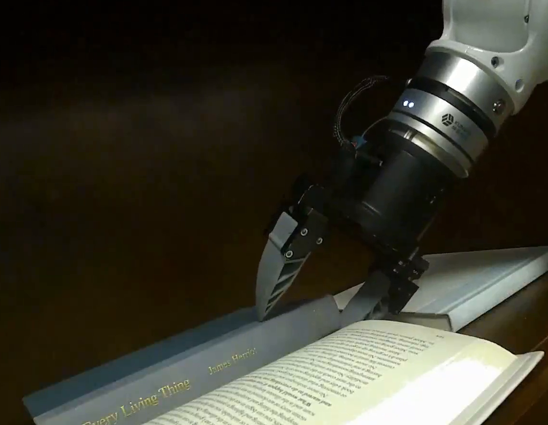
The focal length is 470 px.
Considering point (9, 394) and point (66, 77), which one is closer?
point (9, 394)

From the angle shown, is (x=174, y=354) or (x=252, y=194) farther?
(x=252, y=194)

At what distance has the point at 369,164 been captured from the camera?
34.5 cm

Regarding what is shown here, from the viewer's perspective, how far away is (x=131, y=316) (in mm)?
443

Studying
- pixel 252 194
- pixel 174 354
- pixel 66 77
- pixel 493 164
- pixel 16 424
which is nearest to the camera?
pixel 174 354

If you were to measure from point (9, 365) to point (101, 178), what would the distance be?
19.3cm

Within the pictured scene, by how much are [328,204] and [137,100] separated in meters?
0.25

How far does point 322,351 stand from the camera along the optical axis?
28.7 cm

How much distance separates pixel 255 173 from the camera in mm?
550

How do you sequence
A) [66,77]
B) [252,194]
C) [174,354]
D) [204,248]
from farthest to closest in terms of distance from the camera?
1. [252,194]
2. [204,248]
3. [66,77]
4. [174,354]

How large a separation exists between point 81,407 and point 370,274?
244mm

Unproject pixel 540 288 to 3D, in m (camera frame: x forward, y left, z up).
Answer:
(0.458, -0.272, -0.071)

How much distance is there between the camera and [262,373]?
0.915ft

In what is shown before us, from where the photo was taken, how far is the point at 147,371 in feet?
0.94

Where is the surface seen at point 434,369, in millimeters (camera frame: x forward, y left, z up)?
(236, -86, -81)

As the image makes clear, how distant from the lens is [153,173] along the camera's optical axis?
0.48 m

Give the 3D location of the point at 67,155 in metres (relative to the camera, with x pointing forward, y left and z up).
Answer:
(0.434, 0.190, 0.057)

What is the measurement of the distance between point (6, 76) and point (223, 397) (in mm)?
352

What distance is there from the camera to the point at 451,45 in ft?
1.12

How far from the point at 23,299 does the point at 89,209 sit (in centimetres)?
10.3

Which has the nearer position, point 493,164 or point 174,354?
point 174,354

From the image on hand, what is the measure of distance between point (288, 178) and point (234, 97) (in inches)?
4.39

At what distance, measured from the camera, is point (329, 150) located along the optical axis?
619 millimetres
